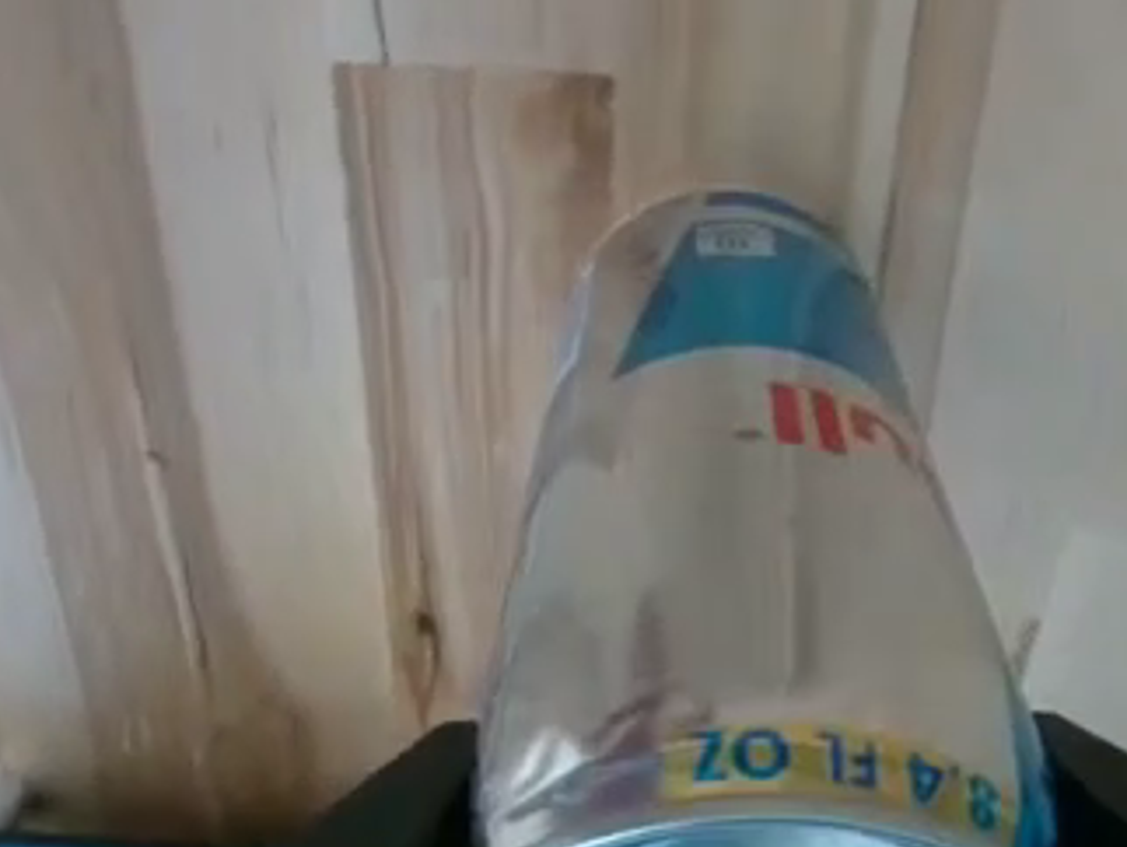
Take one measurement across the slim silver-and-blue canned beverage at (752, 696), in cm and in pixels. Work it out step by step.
Physical span ≈ 4.2 cm
Endpoints: (488, 696), (1016, 696)
Span in pixels = 1016 - 488 = 528 px
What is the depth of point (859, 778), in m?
0.07
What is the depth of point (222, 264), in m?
0.19
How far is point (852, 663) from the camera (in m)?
0.08
